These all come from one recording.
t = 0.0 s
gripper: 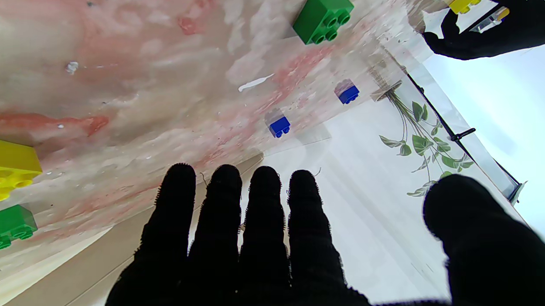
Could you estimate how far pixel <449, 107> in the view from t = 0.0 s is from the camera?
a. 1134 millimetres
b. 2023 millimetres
a
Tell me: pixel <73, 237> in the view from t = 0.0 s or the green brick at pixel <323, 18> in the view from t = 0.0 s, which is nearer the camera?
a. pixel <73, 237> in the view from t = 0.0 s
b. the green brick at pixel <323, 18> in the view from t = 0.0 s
b
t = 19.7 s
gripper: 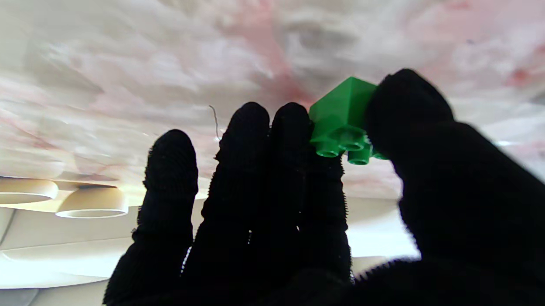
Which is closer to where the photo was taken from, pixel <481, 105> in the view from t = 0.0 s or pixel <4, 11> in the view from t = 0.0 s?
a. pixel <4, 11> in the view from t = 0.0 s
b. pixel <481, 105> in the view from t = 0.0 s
a
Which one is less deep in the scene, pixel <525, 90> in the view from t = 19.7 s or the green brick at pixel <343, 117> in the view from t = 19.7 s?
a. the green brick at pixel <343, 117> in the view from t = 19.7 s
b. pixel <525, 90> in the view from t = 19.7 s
a
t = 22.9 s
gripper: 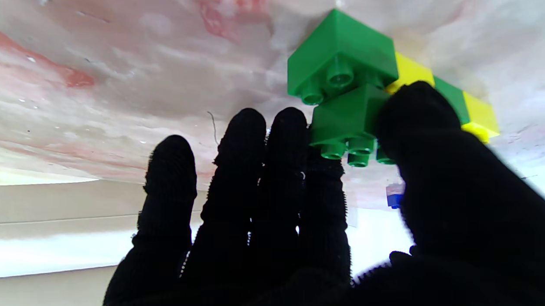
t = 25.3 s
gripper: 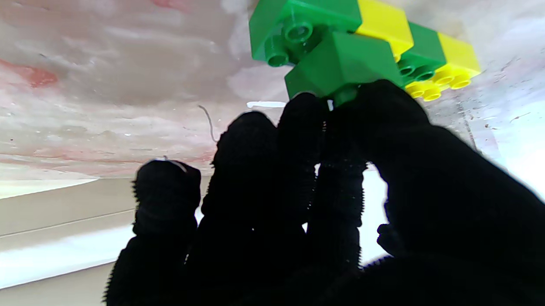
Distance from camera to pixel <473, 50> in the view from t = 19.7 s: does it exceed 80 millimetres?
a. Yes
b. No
a
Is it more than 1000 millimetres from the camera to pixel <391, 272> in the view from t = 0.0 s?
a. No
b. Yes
a
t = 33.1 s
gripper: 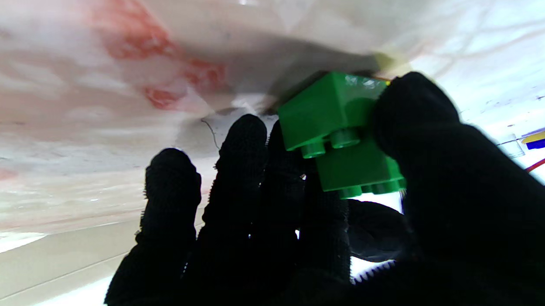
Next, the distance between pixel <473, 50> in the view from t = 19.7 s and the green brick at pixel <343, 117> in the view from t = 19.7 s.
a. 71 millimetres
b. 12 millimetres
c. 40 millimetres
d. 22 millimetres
a
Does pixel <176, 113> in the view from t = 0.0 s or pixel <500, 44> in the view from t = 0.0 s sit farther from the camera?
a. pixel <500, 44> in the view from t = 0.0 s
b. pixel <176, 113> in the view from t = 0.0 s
a
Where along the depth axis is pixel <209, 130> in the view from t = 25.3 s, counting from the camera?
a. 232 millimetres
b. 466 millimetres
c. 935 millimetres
a
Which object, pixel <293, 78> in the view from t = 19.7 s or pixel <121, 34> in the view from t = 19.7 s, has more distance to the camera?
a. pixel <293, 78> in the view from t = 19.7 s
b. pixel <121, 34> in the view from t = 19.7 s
a
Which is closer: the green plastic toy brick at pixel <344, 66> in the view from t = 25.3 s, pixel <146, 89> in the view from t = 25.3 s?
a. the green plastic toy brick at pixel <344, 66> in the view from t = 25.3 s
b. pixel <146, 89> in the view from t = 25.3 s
a
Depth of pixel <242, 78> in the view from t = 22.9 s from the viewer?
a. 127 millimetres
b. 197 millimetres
a
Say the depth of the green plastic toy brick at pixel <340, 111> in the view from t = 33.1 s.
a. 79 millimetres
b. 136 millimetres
a
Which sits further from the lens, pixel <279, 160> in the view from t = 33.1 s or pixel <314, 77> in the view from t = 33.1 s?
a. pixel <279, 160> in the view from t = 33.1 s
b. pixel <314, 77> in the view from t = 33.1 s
a
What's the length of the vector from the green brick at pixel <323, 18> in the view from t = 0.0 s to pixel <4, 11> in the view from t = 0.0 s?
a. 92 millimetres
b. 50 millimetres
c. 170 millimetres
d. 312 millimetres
c
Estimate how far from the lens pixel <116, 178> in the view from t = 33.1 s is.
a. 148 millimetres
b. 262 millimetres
a
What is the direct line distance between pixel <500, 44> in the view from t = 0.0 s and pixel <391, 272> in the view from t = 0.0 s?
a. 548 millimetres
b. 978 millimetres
a
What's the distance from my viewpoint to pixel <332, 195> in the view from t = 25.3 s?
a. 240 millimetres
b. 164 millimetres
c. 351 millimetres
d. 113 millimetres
d
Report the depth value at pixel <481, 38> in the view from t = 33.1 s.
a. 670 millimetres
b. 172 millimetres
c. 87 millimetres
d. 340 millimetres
c
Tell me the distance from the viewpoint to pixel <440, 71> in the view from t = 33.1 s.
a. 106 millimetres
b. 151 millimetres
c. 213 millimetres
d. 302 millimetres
a
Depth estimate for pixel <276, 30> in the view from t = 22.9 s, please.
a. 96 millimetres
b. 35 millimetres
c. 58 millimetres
a
